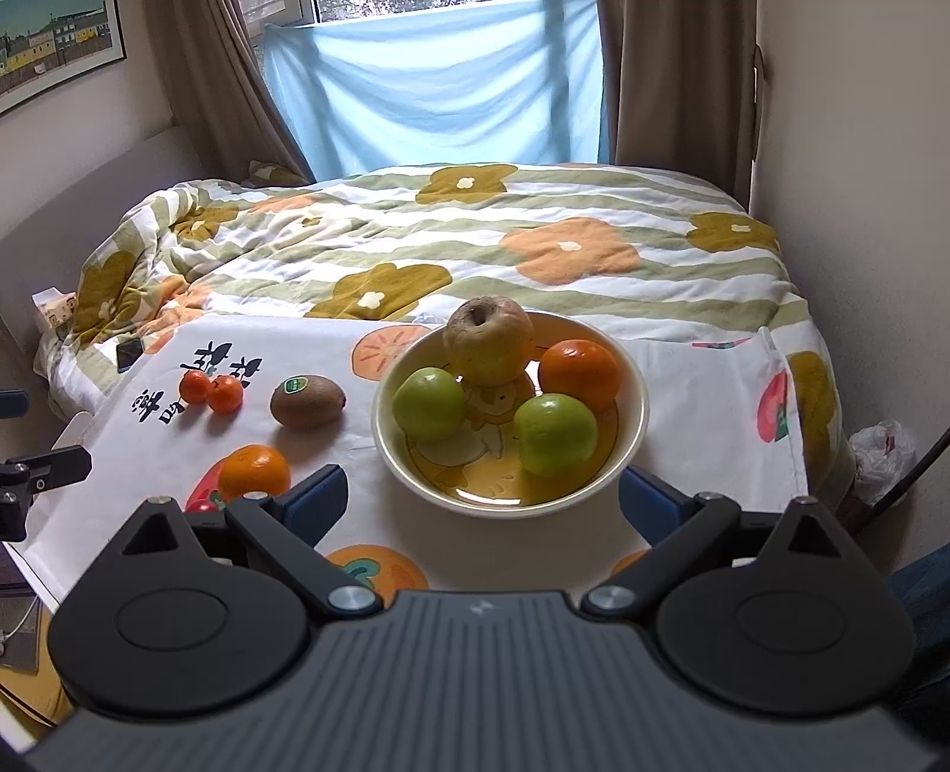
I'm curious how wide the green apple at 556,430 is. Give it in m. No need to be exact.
0.05 meters
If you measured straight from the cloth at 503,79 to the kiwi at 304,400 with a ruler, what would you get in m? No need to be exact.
1.46 meters
